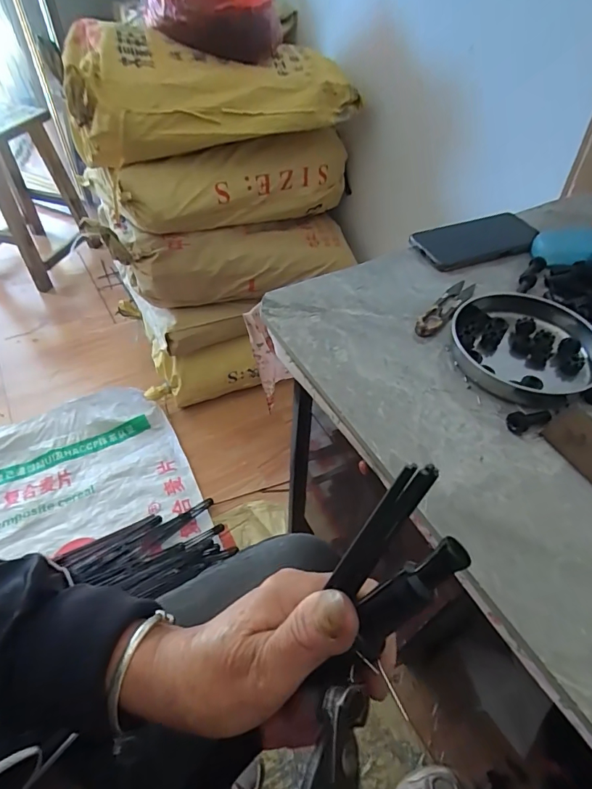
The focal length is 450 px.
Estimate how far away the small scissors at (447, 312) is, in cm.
49.3
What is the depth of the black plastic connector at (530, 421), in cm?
38.9
